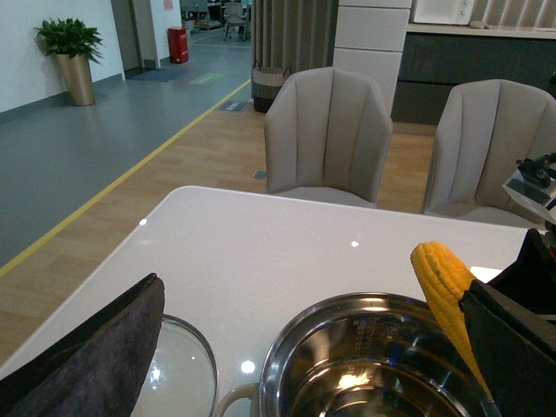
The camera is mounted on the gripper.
**Point to the silver-grey module.**
(x=539, y=190)

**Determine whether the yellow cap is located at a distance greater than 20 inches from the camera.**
I can't see the yellow cap here.

